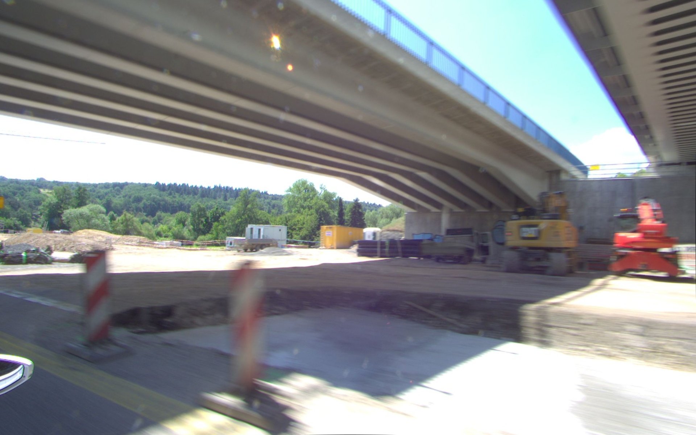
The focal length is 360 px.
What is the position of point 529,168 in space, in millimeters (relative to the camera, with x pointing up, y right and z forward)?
(3620, 12217, 24091)

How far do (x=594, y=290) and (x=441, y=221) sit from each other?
1772 cm

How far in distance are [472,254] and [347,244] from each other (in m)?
21.6

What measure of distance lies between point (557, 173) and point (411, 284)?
1913 cm

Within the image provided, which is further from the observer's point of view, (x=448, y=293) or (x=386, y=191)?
(x=386, y=191)

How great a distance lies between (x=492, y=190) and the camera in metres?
24.9

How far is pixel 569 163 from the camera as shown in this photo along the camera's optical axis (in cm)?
2556

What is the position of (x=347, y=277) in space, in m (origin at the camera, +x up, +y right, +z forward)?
(-2.10, -0.05, 14.51)

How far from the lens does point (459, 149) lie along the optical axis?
1718cm

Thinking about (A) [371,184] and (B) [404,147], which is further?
(A) [371,184]

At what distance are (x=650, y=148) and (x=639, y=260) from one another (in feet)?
49.0

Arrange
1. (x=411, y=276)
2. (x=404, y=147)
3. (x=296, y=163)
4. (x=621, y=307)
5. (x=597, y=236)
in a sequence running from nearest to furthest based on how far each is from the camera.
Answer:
(x=621, y=307), (x=411, y=276), (x=404, y=147), (x=296, y=163), (x=597, y=236)

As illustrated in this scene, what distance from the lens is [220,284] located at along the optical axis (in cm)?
1088

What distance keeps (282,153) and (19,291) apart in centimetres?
1260

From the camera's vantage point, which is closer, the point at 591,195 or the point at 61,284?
the point at 61,284

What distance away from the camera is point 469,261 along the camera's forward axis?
24.4 metres

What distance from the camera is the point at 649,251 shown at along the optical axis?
647 inches

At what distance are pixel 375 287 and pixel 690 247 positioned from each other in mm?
22458

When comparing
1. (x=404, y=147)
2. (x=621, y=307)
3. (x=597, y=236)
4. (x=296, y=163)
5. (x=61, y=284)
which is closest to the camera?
(x=621, y=307)

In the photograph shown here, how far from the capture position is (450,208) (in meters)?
28.9

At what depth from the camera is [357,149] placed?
17.8 meters

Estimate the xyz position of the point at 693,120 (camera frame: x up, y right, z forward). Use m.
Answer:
(4.58, 15.96, 16.45)

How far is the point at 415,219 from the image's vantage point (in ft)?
102
